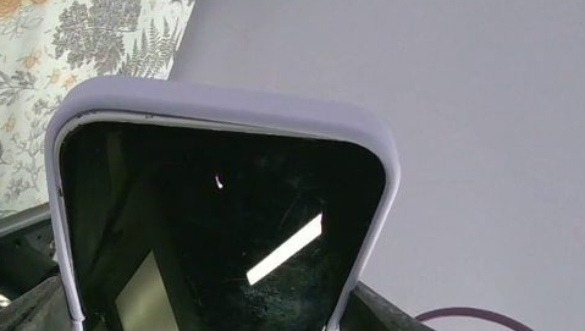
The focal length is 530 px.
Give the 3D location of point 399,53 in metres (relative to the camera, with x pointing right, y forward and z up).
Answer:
(0.136, 0.732, 0.145)

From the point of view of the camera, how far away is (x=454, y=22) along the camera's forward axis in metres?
0.714

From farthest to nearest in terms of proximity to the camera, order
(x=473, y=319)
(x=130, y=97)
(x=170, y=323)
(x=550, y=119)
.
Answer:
(x=473, y=319)
(x=550, y=119)
(x=170, y=323)
(x=130, y=97)

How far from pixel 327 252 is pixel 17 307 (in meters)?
0.067

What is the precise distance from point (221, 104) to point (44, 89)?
0.466 meters

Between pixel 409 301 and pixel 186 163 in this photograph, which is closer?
pixel 186 163

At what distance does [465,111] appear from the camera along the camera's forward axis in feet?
2.381

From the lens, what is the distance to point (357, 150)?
4.05 inches

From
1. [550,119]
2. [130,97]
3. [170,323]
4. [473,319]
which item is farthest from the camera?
[473,319]

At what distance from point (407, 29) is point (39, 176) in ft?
1.627

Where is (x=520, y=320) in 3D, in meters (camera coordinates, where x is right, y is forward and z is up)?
(0.307, 0.749, -0.213)

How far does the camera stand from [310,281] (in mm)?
124

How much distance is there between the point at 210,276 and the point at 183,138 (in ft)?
0.126

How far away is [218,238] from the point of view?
0.115 meters

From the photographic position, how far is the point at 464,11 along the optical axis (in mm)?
710

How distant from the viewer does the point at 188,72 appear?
0.795 m

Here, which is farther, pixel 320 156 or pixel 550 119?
pixel 550 119

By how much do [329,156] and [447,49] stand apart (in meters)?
0.660

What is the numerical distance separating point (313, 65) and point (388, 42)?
103mm

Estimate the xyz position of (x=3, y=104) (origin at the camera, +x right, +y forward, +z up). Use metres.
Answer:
(-0.262, 0.447, 0.057)

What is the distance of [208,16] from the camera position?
0.773 meters

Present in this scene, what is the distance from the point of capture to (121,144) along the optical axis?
98 millimetres

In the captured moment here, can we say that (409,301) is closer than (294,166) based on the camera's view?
No
